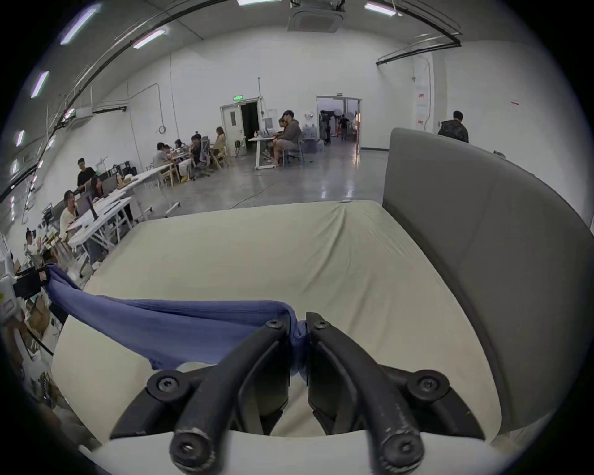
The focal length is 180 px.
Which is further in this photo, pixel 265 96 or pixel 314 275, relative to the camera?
pixel 265 96

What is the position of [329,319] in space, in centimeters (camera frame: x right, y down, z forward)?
(9.9, 24.6, 48.4)

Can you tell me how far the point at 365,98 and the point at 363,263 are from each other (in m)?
7.28

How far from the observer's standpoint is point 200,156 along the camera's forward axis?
144.52 inches

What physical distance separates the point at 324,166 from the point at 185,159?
361.4 cm

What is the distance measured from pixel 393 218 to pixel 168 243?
1.34 m

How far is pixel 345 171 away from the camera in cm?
361.7

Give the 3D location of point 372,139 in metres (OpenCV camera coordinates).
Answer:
(3.083, -3.974, 5.991)

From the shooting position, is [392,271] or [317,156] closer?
[392,271]

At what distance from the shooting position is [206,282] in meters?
0.62

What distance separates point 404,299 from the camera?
0.51m

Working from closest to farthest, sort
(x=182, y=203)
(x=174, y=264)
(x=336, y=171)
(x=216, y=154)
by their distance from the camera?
(x=174, y=264), (x=182, y=203), (x=336, y=171), (x=216, y=154)

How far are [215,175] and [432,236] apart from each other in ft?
15.34

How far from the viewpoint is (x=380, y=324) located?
1.476 feet

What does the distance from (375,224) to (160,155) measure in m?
5.01

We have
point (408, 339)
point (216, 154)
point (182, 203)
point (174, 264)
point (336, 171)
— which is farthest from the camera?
point (216, 154)

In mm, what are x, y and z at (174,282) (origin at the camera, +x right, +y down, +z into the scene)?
(-524, 192, 619)

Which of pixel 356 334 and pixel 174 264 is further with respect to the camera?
pixel 174 264

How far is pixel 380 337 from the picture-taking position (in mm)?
416

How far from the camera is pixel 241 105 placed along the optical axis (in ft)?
16.51

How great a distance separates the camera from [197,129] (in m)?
5.21

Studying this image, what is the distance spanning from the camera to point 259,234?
87.4cm

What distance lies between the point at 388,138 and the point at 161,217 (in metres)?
7.98
